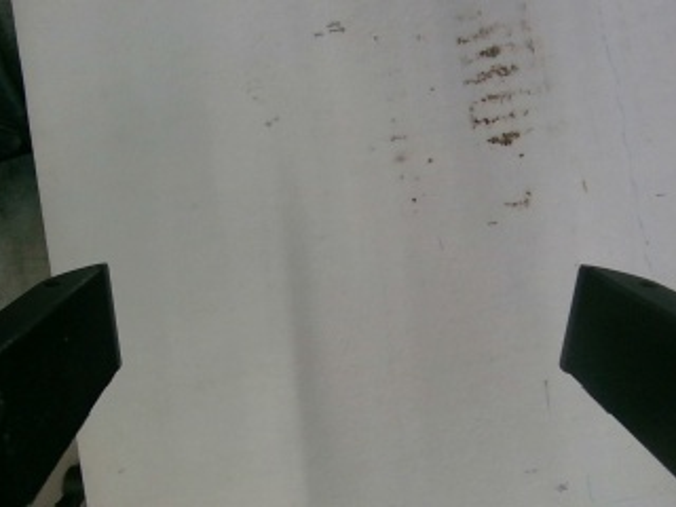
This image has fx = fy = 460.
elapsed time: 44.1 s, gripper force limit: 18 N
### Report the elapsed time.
The elapsed time is 44.1 s.

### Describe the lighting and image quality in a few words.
Dim, slightly soft and grainy.

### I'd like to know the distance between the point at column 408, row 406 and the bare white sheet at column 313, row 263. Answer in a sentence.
A straight line from the point at column 408, row 406 to the bare white sheet at column 313, row 263 would be 86 millimetres long.

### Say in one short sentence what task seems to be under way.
The gripper is held open over a flat surface with nothing between its fingers, so no specific task is clear.

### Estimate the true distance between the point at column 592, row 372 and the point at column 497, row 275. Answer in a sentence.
The real-world distance between the point at column 592, row 372 and the point at column 497, row 275 is approximately 153 millimetres.

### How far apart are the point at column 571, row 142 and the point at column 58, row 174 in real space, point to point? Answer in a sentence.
The point at column 571, row 142 and the point at column 58, row 174 sit about 262 millimetres from each other.

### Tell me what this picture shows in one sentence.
Two black gripper fingers reach in from the left and right over a whitish surface with rusty brown marks near the top and a dark strip of background along the left edge.

